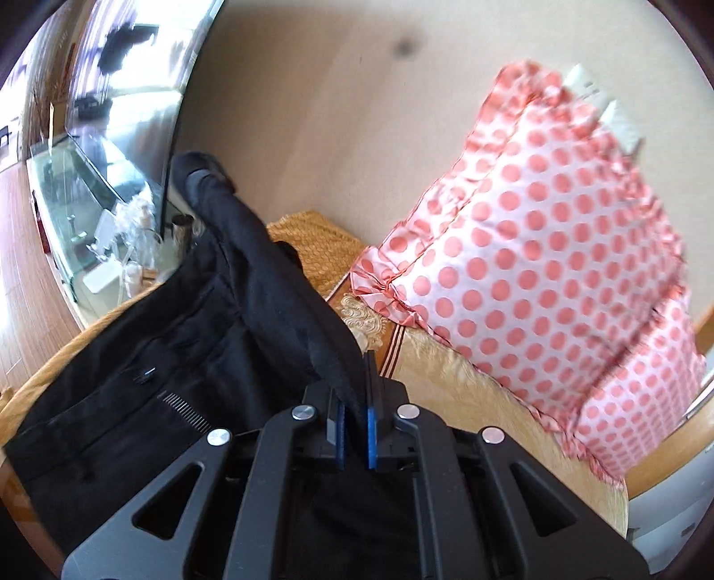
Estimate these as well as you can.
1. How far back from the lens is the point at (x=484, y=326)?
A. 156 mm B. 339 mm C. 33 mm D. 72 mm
B
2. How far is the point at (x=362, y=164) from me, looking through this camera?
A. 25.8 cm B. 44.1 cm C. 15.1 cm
B
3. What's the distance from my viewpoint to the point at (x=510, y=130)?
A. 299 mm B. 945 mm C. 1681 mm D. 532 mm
A
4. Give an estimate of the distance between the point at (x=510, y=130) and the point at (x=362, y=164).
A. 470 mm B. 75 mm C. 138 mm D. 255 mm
D
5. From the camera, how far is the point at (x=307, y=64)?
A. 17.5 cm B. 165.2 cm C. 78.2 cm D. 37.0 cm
D
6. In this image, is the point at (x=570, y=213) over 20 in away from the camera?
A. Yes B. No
B
